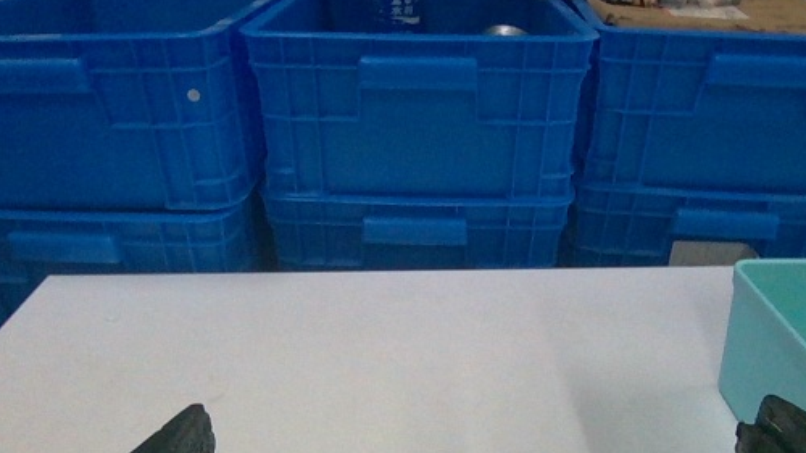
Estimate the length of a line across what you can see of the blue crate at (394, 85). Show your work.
Real size ≈ 28.4 cm
Opposite edges: (260, 85), (579, 85)
Size in pixels = 579 - 260 = 319 px
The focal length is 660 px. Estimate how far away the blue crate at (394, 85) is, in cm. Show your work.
Distance = focal length * real size / size in pixels = 660 * 28.4 / 319 = 58.8 cm
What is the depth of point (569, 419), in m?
0.444
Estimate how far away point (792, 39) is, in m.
0.579
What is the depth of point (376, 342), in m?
0.520
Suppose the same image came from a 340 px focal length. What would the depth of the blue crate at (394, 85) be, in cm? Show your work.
Distance = focal length * real size / size in pixels = 340 * 28.4 / 319 = 30.3 cm
